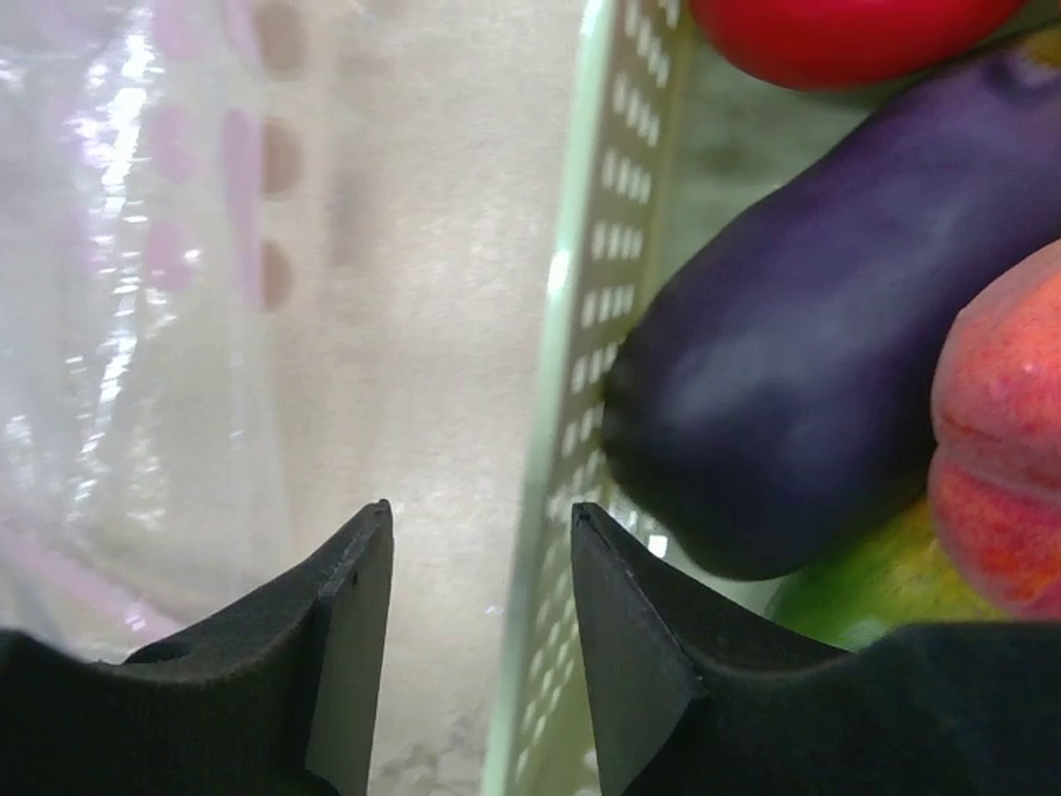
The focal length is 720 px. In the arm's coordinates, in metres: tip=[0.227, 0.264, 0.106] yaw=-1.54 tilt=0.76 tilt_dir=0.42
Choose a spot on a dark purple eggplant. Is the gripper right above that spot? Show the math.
Dark purple eggplant: pixel (768, 385)
Spot straight below the gripper: (581, 453)
Error right in the image ≈ 0.054 m
Error up in the image ≈ 0.030 m
Image right, in the arm's axes = (cos(yaw), sin(yaw)) = (cos(-1.54), sin(-1.54)) = (0.031, -1.000)
Image up, in the arm's axes = (-sin(yaw), cos(yaw)) = (1.000, 0.031)
Move = error right × image right + error up × image up = 0.054 × (0.031, -1.000) + 0.030 × (1.000, 0.031) = (0.032, -0.053) m
Goal = tip + move = (0.227, 0.264) + (0.032, -0.053) = (0.259, 0.211) m
Length of the move = √(0.032² + (-0.053)²) = 0.062 m
Lined up (within 0.02 m)? 0.062 ≥ 0.02, so no
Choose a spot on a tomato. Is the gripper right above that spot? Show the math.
Tomato: pixel (801, 42)
Spot straight below the gripper: (581, 453)
Error right in the image ≈ 0.058 m
Error up in the image ≈ 0.100 m
Image right, in the arm's axes = (cos(yaw), sin(yaw)) = (cos(-1.54), sin(-1.54)) = (0.031, -1.000)
Image up, in the arm's axes = (-sin(yaw), cos(yaw)) = (1.000, 0.031)
Move = error right × image right + error up × image up = 0.058 × (0.031, -1.000) + 0.100 × (1.000, 0.031) = (0.102, -0.055) m
Goal = tip + move = (0.227, 0.264) + (0.102, -0.055) = (0.329, 0.209) m
Length of the move = √(0.102² + (-0.055)²) = 0.116 m
Lined up (within 0.02 m)? 0.116 ≥ 0.02, so no
